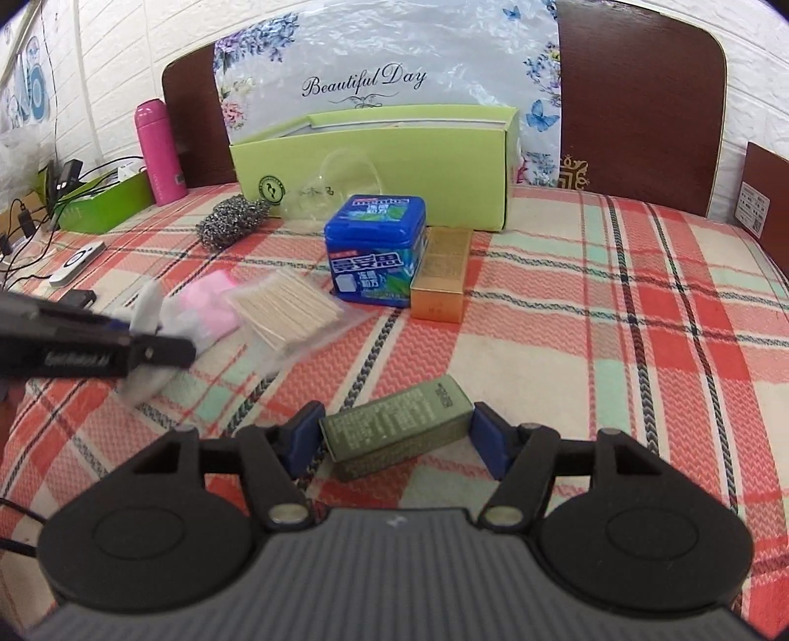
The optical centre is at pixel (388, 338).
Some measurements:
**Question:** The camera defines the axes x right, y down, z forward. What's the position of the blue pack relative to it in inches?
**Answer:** (-0.4, -1.8, 8.1)

